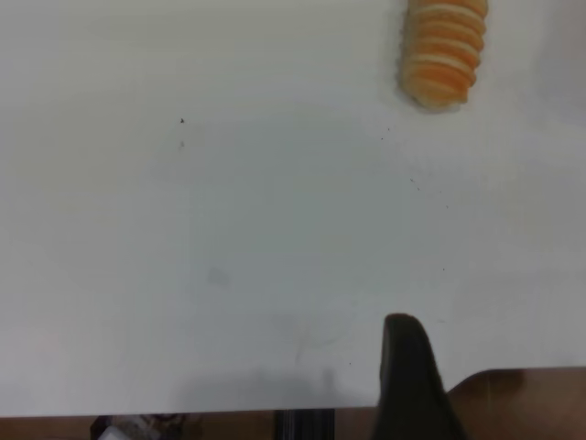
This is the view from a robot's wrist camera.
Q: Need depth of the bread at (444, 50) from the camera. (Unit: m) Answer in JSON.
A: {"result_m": 0.450}
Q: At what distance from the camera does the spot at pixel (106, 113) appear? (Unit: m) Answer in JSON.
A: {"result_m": 0.470}
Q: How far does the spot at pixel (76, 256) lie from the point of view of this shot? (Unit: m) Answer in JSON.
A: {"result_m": 0.440}
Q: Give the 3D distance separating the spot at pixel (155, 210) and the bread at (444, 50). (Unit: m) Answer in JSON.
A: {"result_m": 0.264}
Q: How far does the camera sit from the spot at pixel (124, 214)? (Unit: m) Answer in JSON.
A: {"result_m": 0.449}
